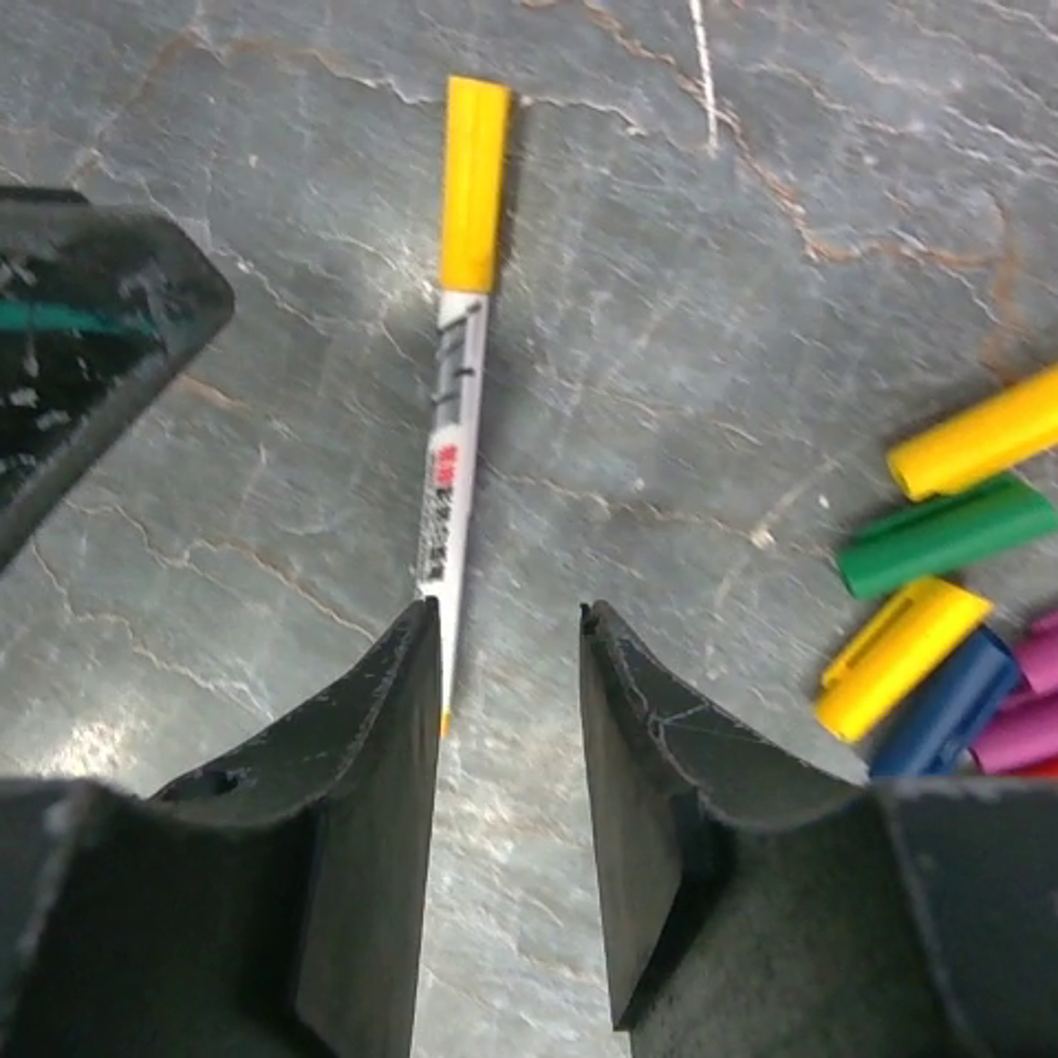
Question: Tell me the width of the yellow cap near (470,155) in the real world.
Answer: 1.2cm

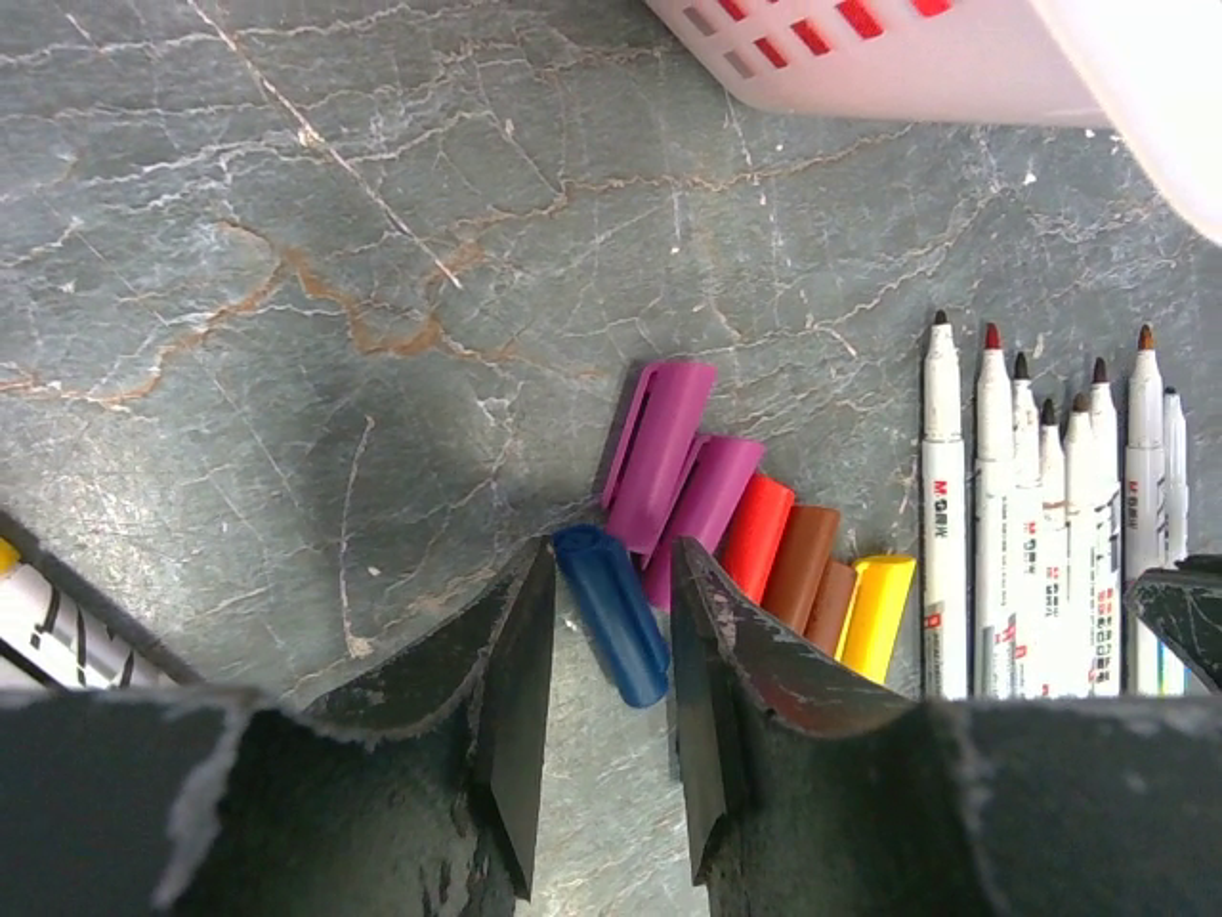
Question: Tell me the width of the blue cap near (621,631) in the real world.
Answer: 1.4cm

